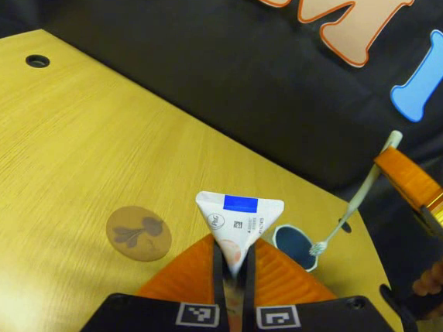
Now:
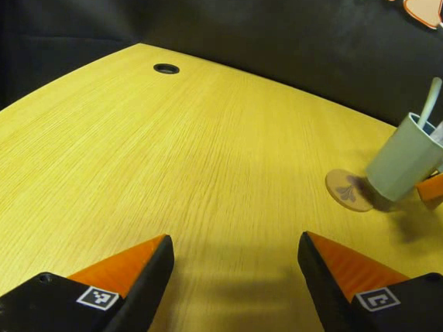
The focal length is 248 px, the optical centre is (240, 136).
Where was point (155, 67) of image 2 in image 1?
[28, 58]
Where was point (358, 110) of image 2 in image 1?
[236, 138]
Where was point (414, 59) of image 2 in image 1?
[316, 95]
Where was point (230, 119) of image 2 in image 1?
[51, 126]
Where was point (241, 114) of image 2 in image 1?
[67, 121]
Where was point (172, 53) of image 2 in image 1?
[61, 44]
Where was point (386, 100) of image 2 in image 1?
[270, 133]
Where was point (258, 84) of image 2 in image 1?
[122, 92]
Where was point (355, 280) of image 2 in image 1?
on the gripper
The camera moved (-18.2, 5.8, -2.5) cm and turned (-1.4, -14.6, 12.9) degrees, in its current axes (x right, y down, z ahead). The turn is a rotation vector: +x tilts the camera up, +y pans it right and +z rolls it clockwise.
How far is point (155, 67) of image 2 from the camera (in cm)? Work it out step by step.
Match in image 1: (28, 58)
Lens distortion: too large to triangulate
Estimated depth ≈ 45.5 cm
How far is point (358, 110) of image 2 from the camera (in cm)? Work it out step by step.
Match in image 1: (236, 138)
Lens distortion: too large to triangulate
Estimated depth ≈ 63.5 cm
